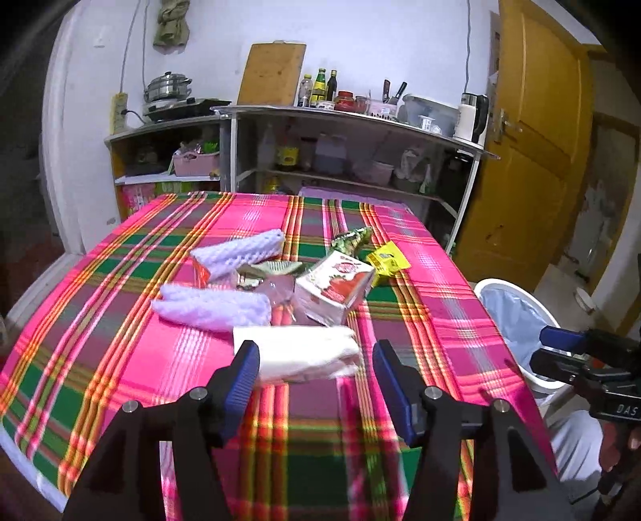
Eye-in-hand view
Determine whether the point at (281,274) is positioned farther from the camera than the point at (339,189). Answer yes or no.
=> no
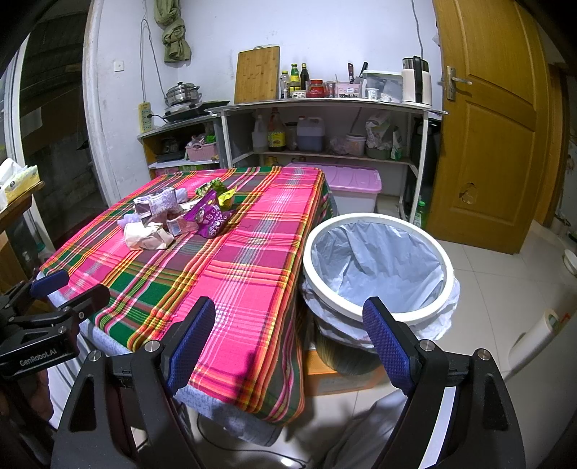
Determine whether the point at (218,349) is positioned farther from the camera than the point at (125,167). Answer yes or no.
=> no
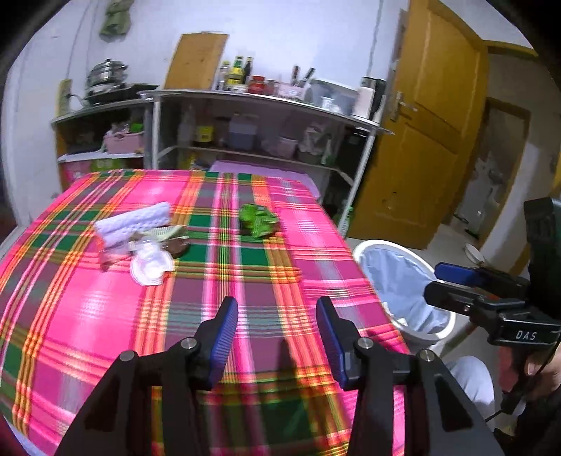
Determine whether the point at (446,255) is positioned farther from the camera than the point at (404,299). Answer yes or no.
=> yes
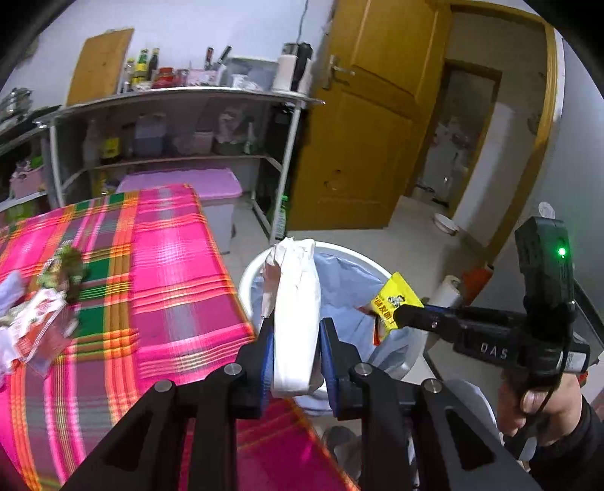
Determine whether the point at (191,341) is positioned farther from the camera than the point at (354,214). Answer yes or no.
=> no
